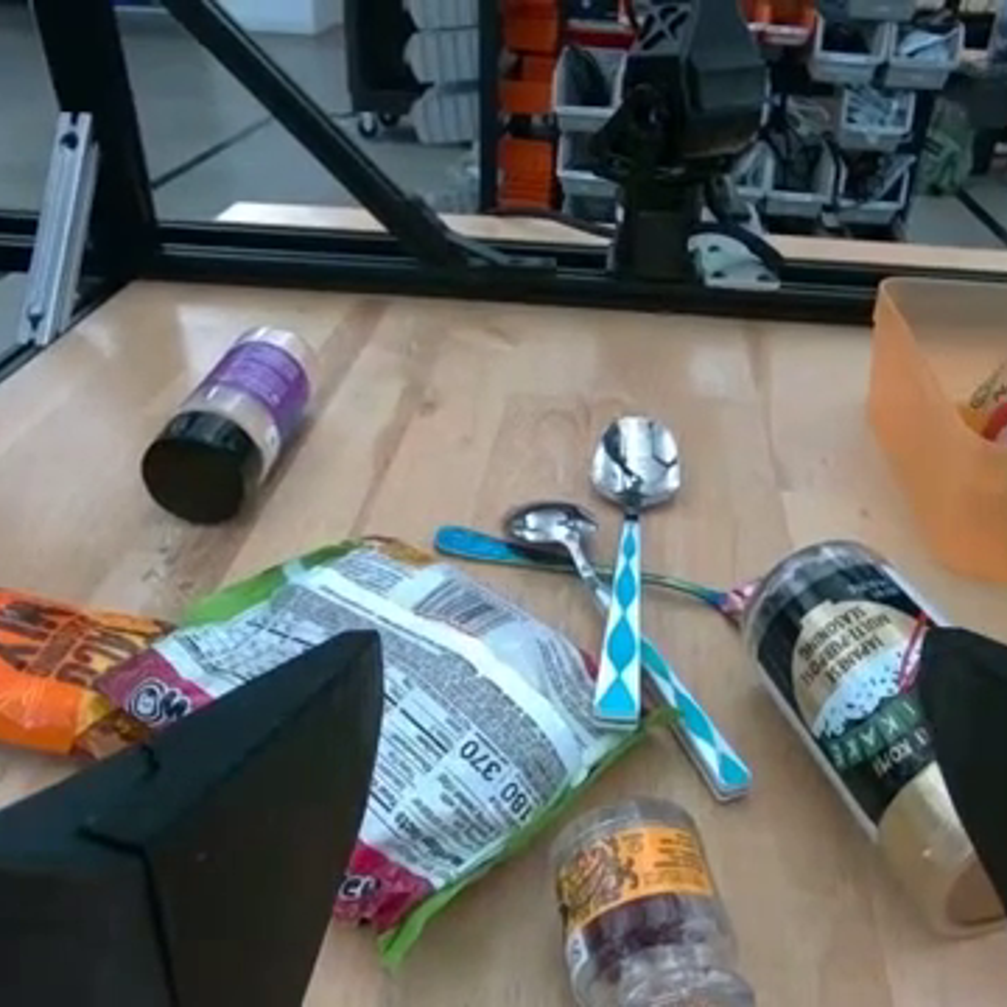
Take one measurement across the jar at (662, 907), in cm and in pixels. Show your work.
Actual size ≈ 3.8 cm
Endpoints: (564, 924), (718, 898)
Size in pixels = √((718 - 564)² + (924 - 898)²) = 156 px
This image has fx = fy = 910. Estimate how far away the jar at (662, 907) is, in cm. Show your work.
Distance from the camera = focal length · actual size / size in pixels = 910 · 3.8 / 156 = 22.2 cm
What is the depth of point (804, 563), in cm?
29.6
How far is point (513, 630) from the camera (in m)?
0.290
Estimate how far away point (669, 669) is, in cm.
31.4
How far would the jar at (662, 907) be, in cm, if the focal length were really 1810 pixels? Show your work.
Distance from the camera = focal length · actual size / size in pixels = 1810 · 3.8 / 156 = 44.1 cm
